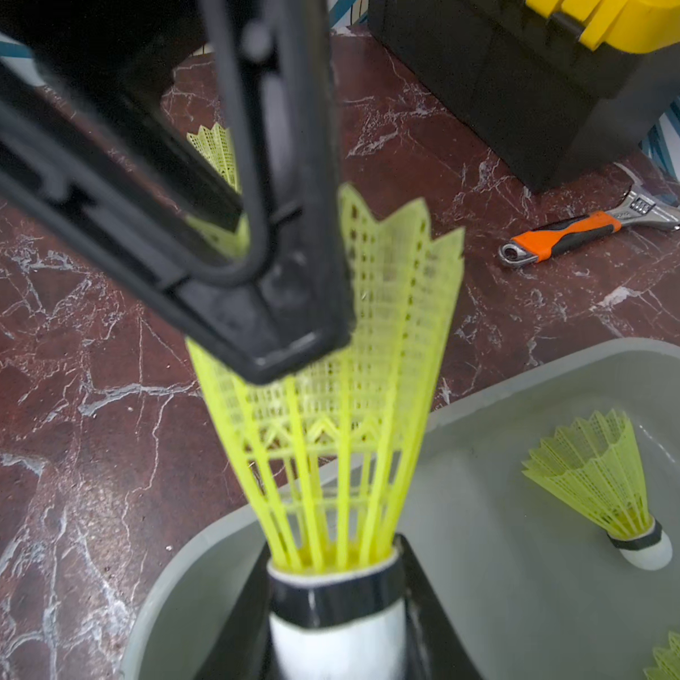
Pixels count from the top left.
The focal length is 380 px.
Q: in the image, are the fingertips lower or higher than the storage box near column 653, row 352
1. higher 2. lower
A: 2
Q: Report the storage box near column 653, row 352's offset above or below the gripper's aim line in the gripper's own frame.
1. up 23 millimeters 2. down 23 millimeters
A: 2
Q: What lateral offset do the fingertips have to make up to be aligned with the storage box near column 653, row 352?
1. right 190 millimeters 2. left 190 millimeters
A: 1
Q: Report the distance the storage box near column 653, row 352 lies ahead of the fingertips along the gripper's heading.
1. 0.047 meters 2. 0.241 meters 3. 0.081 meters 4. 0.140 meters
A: 4
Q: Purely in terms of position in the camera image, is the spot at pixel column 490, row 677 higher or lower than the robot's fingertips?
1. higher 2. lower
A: 2
